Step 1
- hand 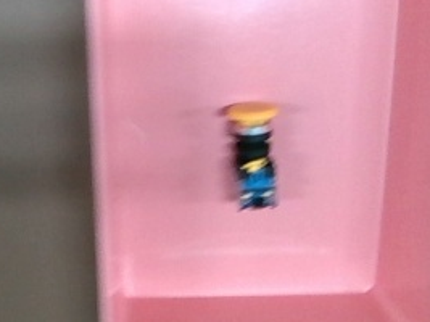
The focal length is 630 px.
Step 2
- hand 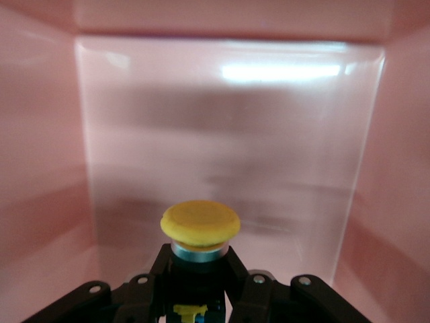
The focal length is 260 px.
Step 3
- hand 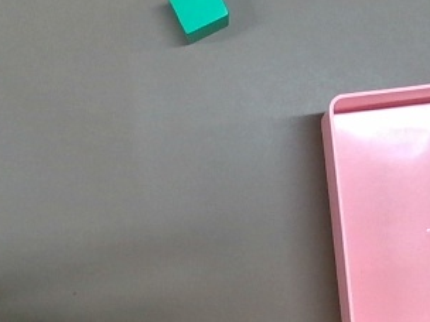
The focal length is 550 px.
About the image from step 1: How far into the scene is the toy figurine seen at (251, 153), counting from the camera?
49.0 centimeters
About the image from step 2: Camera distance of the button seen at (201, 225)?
12.7 centimeters
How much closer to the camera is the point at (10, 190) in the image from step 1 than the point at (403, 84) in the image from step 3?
11.8 centimeters
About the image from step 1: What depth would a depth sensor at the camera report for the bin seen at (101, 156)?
41.7 centimeters
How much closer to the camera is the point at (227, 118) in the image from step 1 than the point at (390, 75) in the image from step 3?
10.9 centimeters
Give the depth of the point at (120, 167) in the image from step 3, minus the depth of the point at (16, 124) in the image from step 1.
14.2 centimeters
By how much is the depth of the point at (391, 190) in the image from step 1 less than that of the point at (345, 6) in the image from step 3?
8.9 centimeters
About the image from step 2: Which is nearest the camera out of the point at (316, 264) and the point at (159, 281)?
the point at (159, 281)
